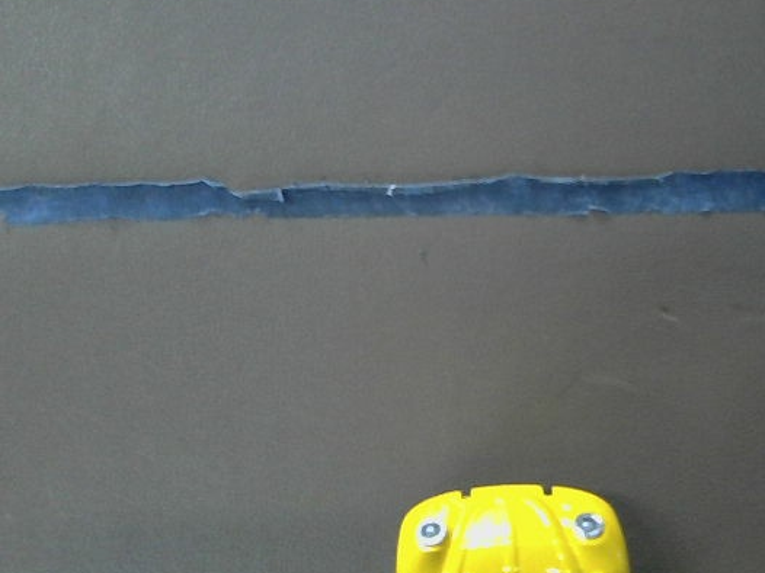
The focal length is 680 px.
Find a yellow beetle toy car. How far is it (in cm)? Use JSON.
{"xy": [492, 544], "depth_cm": 12.5}
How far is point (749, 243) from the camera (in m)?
0.157
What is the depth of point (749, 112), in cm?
15.7
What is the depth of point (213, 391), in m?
0.162
